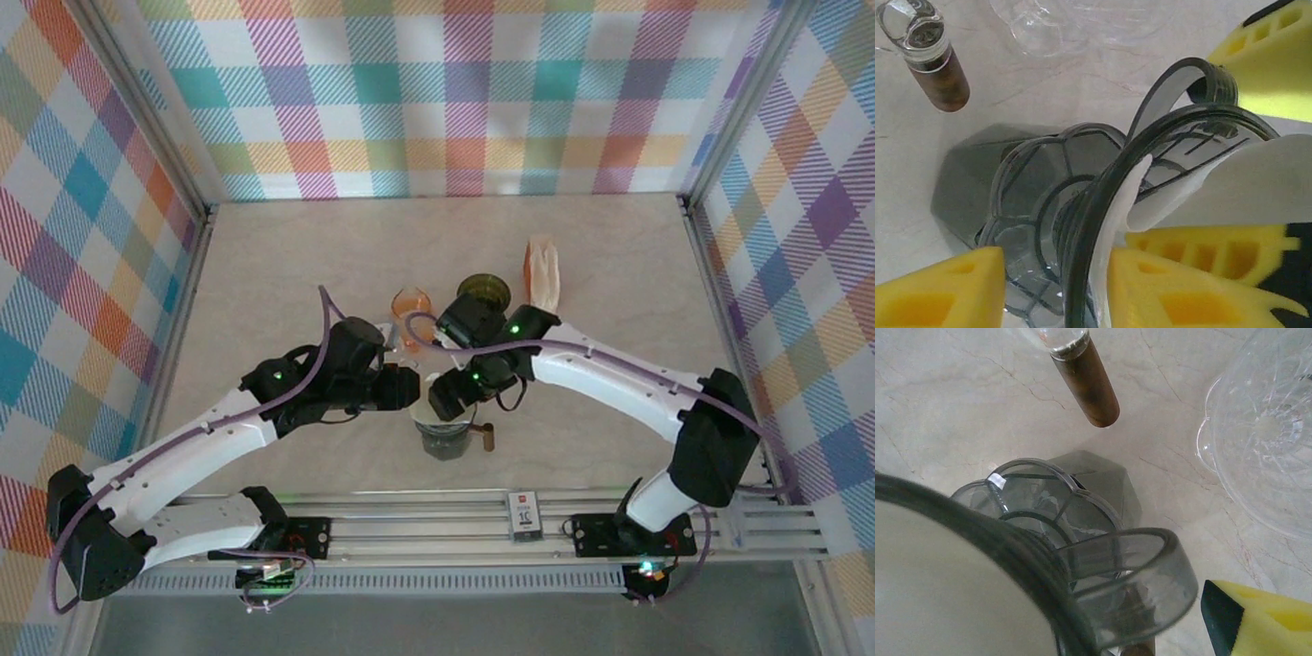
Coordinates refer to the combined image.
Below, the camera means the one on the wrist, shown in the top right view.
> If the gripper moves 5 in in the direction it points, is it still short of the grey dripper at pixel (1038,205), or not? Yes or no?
No.
